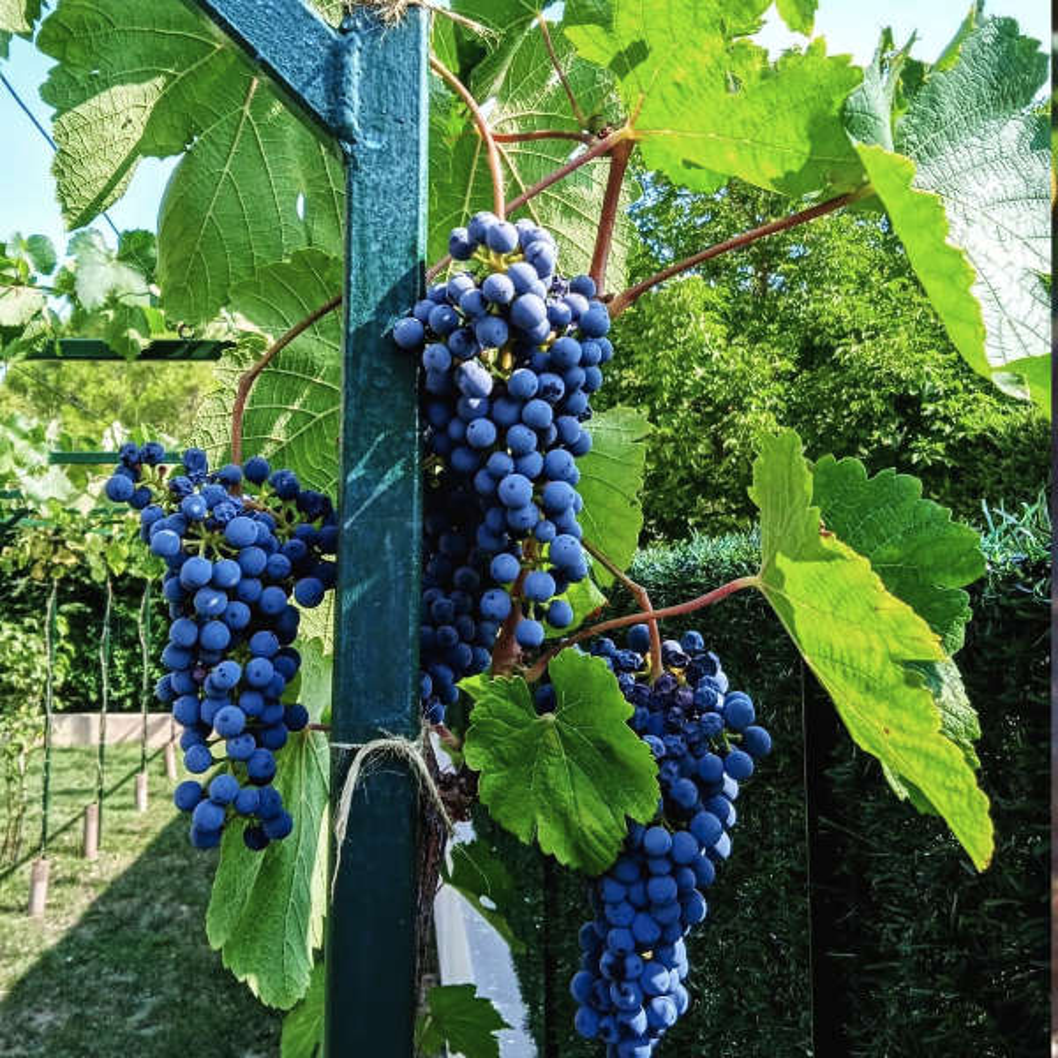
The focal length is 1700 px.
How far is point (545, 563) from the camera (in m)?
0.759
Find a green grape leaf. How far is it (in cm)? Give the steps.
Position in the image: (859, 642)
Opposite edges: (757, 459), (986, 864)
Size in the image = √((986 − 757)² + (864 − 459)²) = 465 px
Actual size ≈ 20.5 cm
Distance from the camera = focal length × actual size / size in the image = 1700 × 20.5 / 465 = 74.9 cm
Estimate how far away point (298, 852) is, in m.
0.940
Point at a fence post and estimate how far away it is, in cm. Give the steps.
Position in the image: (381, 543)
Opposite edges: (374, 1051), (388, 29)
Size in the image = √((388 − 374)² + (1051 − 29)²) = 1022 px
Actual size ≈ 43.6 cm
Distance from the camera = focal length × actual size / size in the image = 1700 × 43.6 / 1022 = 72.5 cm
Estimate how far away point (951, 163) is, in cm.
76.3
